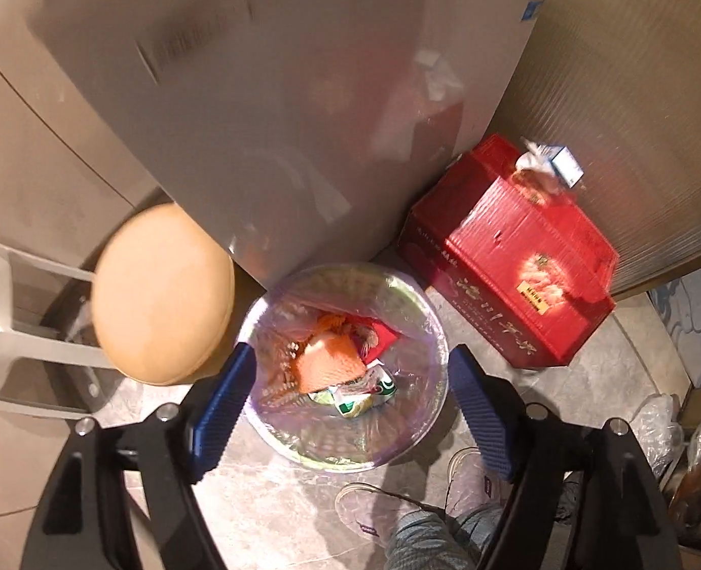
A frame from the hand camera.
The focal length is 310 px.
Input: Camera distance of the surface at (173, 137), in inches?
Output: Around 5.0 in.
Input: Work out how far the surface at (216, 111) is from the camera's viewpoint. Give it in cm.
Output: About 13.3 cm from the camera.
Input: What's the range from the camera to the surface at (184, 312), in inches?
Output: About 15.4 in.
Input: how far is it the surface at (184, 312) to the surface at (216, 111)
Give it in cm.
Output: That's roughly 33.2 cm.
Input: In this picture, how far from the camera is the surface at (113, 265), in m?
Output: I'd estimate 0.409 m.
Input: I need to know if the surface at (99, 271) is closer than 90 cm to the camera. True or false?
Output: True.
